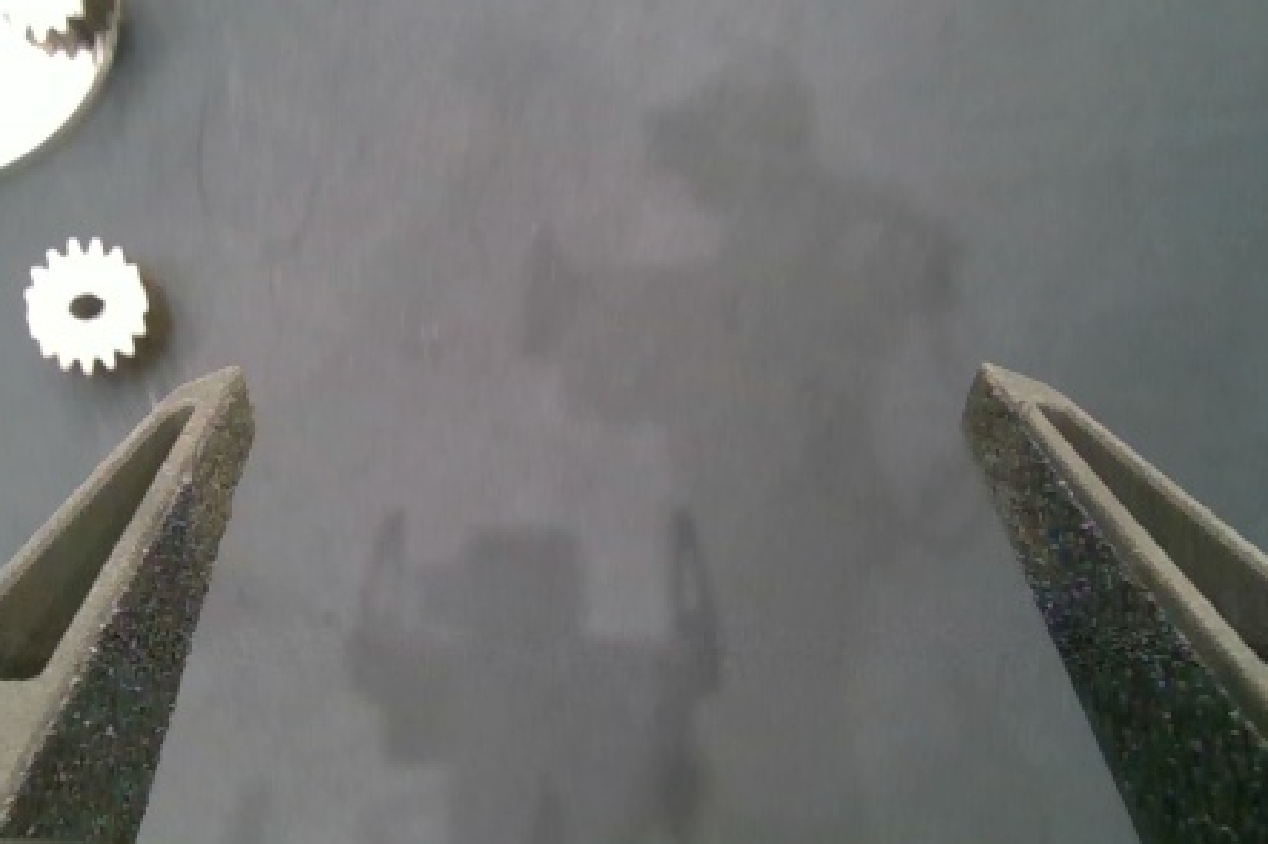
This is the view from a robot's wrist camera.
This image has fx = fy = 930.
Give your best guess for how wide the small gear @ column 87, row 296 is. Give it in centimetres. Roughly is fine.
The physical width of the small gear @ column 87, row 296 comes out to 4cm.
